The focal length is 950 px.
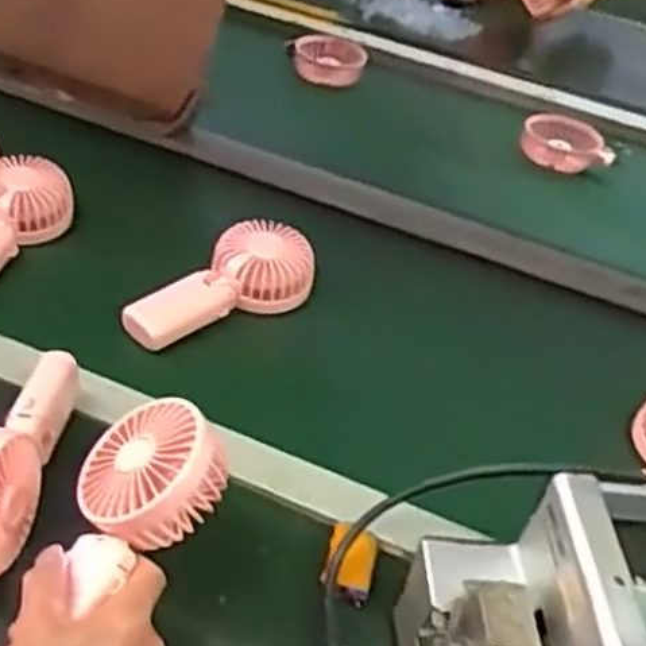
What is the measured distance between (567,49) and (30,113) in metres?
0.909

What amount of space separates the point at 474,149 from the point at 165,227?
1.213 feet

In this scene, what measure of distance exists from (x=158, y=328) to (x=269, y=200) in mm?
262

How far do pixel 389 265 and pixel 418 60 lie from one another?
1.293 feet

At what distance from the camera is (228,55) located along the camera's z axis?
3.952 feet

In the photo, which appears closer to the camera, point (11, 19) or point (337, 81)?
point (337, 81)

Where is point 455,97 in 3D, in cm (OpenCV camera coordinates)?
(15.6, -26.7, 116.8)

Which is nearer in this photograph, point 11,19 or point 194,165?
point 194,165

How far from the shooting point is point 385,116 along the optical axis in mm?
1131

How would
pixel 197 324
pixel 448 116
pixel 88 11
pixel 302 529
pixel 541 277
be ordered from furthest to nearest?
pixel 88 11
pixel 448 116
pixel 541 277
pixel 197 324
pixel 302 529

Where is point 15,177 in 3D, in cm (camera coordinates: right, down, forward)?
(-27.2, -12.9, 83.0)

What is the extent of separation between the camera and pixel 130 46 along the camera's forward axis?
136.6cm

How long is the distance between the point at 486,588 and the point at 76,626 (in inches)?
8.45

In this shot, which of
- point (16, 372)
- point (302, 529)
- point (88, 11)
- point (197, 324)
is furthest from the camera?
point (88, 11)

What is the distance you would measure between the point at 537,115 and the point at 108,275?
0.548m

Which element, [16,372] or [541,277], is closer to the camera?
[16,372]

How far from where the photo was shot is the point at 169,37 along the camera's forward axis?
1327 mm

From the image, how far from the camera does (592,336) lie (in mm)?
937

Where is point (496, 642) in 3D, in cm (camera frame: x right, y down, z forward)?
(8.9, 16.3, 48.4)

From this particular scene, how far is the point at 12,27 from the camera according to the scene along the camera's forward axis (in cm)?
138.4

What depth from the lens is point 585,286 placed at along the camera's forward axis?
3.015 ft

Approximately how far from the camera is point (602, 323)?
3.053 feet

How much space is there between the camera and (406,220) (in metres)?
0.952
